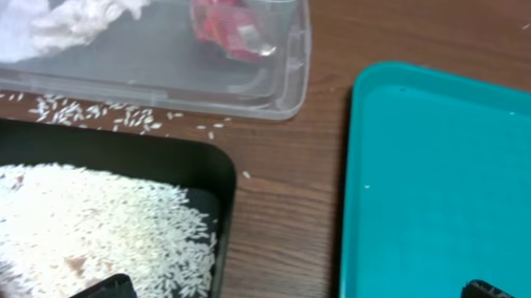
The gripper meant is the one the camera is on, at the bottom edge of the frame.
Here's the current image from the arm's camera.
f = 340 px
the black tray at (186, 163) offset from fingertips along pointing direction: 12.0 centimeters
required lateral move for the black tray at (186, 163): left
